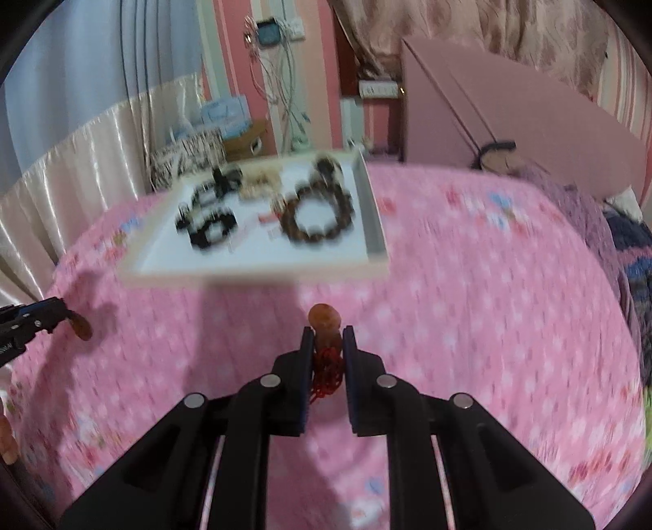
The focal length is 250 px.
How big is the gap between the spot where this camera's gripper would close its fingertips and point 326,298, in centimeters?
10.3

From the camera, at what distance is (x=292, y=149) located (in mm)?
908

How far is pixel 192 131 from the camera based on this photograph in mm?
754

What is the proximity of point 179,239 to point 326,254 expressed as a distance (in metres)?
0.216

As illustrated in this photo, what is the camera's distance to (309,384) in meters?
0.084

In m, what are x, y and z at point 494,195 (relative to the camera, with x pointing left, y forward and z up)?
(-0.259, 0.313, 0.112)

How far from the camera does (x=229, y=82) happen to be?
74.8 centimetres

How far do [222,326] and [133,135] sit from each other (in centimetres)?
58.4

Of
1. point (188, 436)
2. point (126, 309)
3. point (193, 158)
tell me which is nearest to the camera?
point (188, 436)

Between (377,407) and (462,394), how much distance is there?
2.9cm

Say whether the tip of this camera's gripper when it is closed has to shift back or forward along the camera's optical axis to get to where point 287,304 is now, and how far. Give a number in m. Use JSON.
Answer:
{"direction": "forward", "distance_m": 0.101}

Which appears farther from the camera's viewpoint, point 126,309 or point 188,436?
point 126,309

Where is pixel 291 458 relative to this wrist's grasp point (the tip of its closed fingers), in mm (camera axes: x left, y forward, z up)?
(26, 11, -99)

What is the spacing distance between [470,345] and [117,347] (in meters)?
0.364

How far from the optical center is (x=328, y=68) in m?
0.712

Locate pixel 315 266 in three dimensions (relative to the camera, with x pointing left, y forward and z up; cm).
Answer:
(0.9, 21.9, 0.1)

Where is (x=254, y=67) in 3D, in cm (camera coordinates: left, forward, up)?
(27.4, 70.8, 76.4)

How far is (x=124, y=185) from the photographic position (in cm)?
46.8

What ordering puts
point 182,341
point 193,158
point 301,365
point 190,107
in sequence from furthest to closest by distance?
point 190,107
point 193,158
point 182,341
point 301,365

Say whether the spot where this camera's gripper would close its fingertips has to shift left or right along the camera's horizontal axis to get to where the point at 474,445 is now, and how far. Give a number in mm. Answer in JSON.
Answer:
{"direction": "right", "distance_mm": 38}

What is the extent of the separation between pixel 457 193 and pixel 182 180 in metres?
0.458

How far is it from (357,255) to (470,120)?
2.732 ft

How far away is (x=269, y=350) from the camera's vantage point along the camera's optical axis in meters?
0.201

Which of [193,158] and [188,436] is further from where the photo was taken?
[193,158]

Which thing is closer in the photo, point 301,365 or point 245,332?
point 301,365

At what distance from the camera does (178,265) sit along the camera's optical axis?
0.916 ft

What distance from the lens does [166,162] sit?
1.894ft
